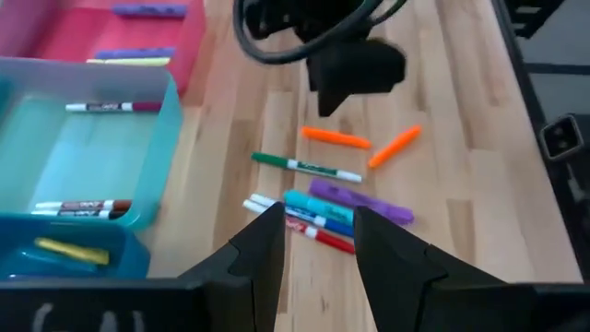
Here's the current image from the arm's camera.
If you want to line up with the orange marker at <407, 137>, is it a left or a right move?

right

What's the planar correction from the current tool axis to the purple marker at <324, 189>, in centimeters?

2.1 to the right; 8.5 down

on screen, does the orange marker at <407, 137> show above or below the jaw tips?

above

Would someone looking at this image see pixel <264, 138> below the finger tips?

no

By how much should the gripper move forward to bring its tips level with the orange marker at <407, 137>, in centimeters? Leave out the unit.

27.3

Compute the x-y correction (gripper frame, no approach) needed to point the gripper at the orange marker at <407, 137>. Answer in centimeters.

12.9 to the right; 3.7 down

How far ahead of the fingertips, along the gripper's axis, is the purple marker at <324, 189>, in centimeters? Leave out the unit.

21.9

